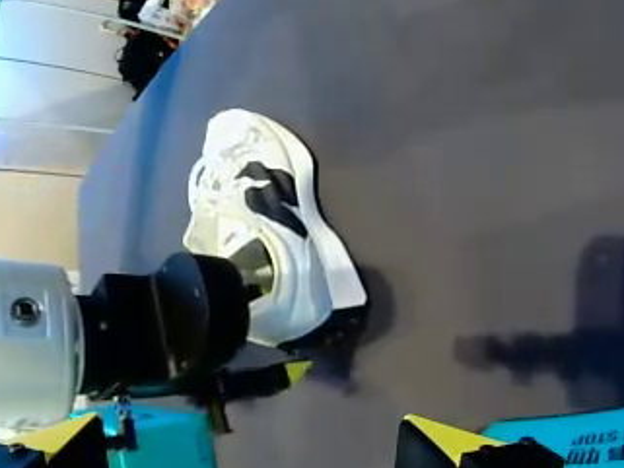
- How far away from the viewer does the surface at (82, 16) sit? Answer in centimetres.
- I'd estimate 233.8cm.
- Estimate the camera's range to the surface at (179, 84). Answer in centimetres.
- Its depth is about 66.2cm.
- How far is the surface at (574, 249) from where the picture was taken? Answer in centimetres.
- The depth is 24.6cm.
